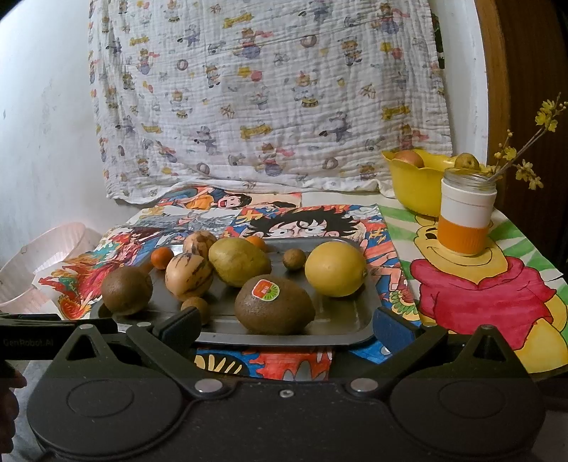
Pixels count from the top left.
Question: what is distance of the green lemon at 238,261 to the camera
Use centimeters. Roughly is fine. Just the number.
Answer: 27

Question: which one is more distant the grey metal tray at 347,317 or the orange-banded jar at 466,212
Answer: orange-banded jar

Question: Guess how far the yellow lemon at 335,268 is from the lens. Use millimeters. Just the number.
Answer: 243

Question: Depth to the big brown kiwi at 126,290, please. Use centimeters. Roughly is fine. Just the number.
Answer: 23

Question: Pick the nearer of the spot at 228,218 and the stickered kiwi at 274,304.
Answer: stickered kiwi at 274,304

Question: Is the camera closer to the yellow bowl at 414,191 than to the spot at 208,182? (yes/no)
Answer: yes

